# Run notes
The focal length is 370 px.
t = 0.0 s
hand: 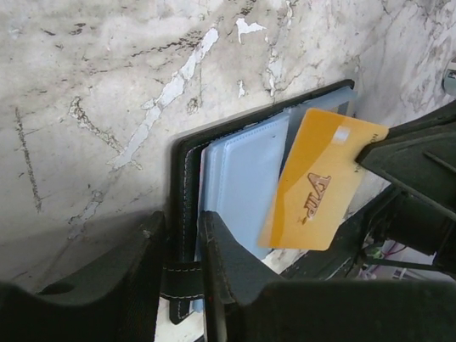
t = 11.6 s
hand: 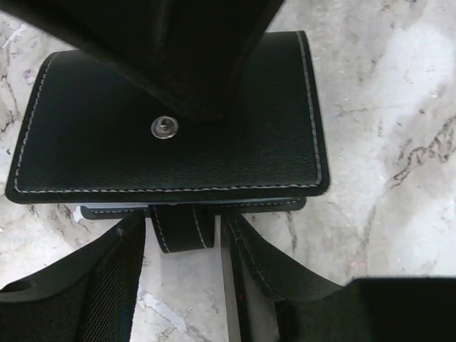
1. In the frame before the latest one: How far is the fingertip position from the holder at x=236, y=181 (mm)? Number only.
32
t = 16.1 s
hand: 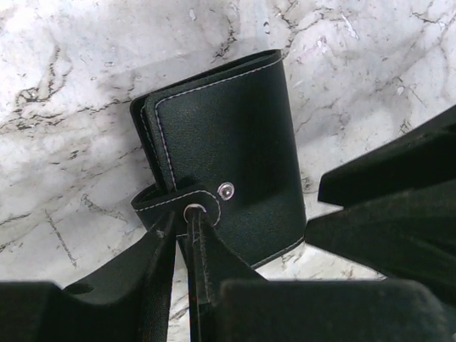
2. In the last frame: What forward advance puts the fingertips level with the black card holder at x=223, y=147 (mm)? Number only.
32
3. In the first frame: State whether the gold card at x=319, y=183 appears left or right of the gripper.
right
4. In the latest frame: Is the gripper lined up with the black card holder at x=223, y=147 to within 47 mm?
yes
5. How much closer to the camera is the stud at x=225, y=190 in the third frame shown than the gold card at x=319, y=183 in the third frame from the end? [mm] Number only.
39
